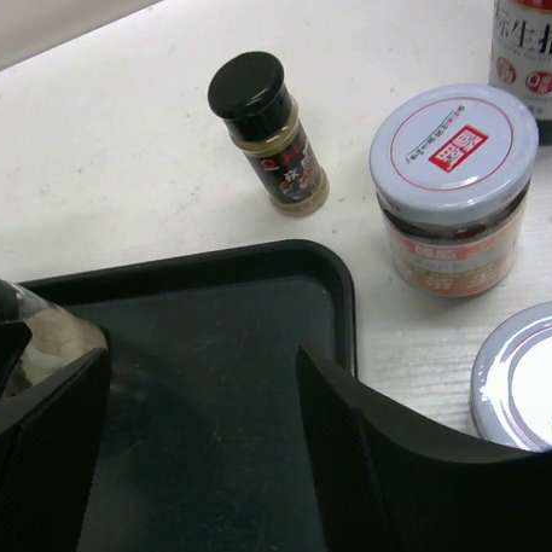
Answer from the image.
[request] which closer to fingertip, the small pale-lidded jar at (453, 151) or the tray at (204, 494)
Answer in JSON.
[reply] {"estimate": "small pale-lidded jar"}
